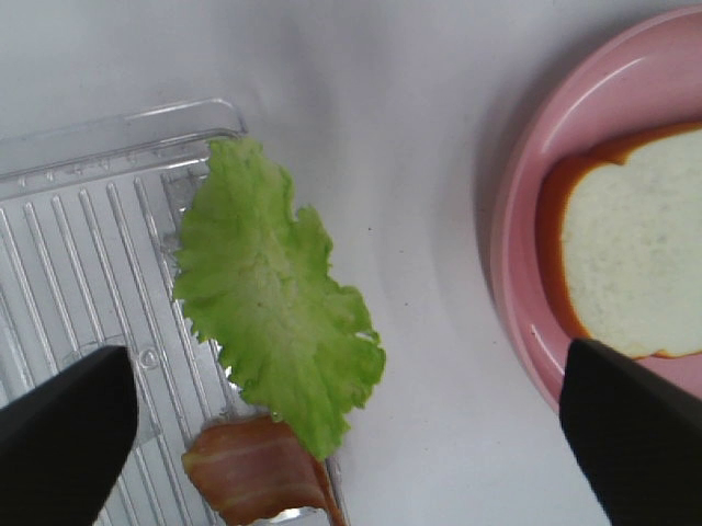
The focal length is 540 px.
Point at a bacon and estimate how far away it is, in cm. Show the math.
Pixel: (249, 466)
Edges: (185, 470), (325, 470)
Size in the image = 325 - 185 = 140 px
Real size ≈ 6.1 cm
Depth = focal length × real size / size in the image = 540 × 6.1 / 140 = 23.5 cm
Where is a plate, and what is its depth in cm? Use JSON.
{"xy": [640, 82], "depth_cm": 24.6}
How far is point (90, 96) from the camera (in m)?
0.224
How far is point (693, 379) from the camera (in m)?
0.268
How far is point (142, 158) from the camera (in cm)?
22.9
